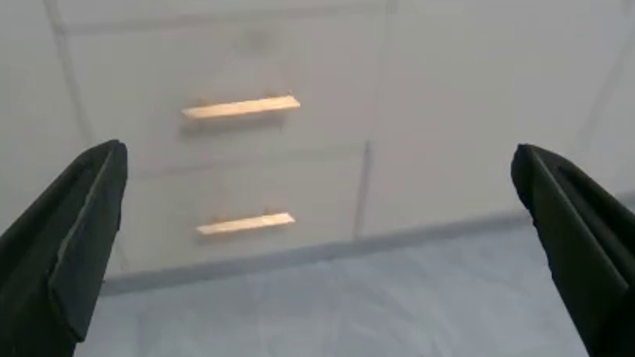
Which lies at the greater depth: the surface at (552, 320) or the surface at (27, 40)?
a: the surface at (27, 40) b: the surface at (552, 320)
Answer: b: the surface at (552, 320)
Which is nearest the camera out of the surface at (263, 235) and the surface at (389, 21)?
a: the surface at (389, 21) b: the surface at (263, 235)
Answer: a: the surface at (389, 21)
Report the point-to-point distance between the surface at (263, 235) and the surface at (200, 181).
a: 0.191m b: 0.122m
Answer: a: 0.191m
What's the camera's distance to the surface at (200, 181)?
a: 1.207m b: 0.778m
Answer: b: 0.778m
What's the range from the camera to the surface at (530, 36)?
a: 0.772m b: 0.375m
Answer: a: 0.772m
What's the length of the vector from the surface at (552, 320) to the surface at (389, 21)?
a: 0.587m b: 0.924m c: 1.454m
Answer: a: 0.587m
What's the depth to the surface at (153, 340)?
a: 1.173m b: 0.569m c: 1.683m d: 0.817m
Answer: d: 0.817m
